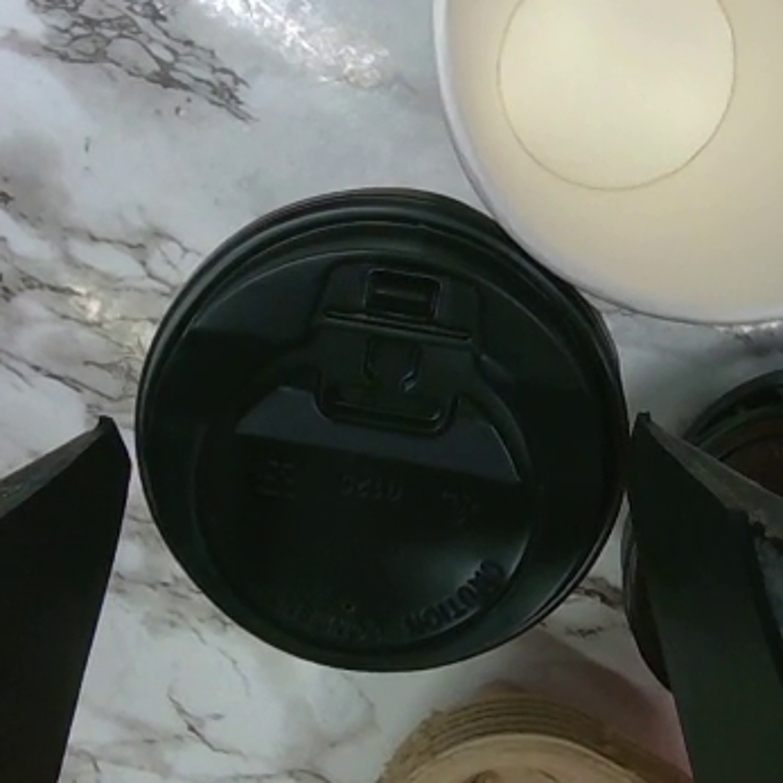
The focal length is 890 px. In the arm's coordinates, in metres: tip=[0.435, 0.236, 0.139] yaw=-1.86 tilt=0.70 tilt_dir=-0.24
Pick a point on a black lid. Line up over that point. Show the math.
Black lid: at (382, 405)
Spot straight below the gripper: (373, 448)
Gap right in the picture ~ 0.002 m
Gap up in the picture ~ 0.008 m
Picture right, in the arm's axes = (cos(yaw), sin(yaw)) = (cos(-1.86), sin(-1.86)) = (-0.285, -0.958)
Picture up, in the arm's axes = (-sin(yaw), cos(yaw)) = (0.958, -0.285)
Move = gap right * picture right + gap up * picture up = 0.002 * (-0.285, -0.958) + 0.008 * (0.958, -0.285) = (0.007, -0.004) m
New position = tip + move = (0.435, 0.236) + (0.007, -0.004) = (0.442, 0.232) m
Length of the move = sqrt(0.007**2 + (-0.004)**2) = 0.008 m
Lined up already (within 0.02 m)? 0.008 < 0.02, so yes
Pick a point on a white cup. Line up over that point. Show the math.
White cup: at (748, 16)
Spot straight below the gripper: (373, 448)
Gap right in the picture ~ 0.083 m
Gap up in the picture ~ 0.081 m
Picture right, in the arm's axes = (cos(yaw), sin(yaw)) = (cos(-1.86), sin(-1.86)) = (-0.285, -0.958)
Picture up, in the arm's axes = (-sin(yaw), cos(yaw)) = (0.958, -0.285)
Move = gap right * picture right + gap up * picture up = 0.083 * (-0.285, -0.958) + 0.081 * (0.958, -0.285) = (0.054, -0.103) m
New position = tip + move = (0.435, 0.236) + (0.054, -0.103) = (0.489, 0.133) m
Length of the move = sqrt(0.054**2 + (-0.103)**2) = 0.116 m
Lined up already (within 0.02 m)? 0.116 >= 0.02, so no
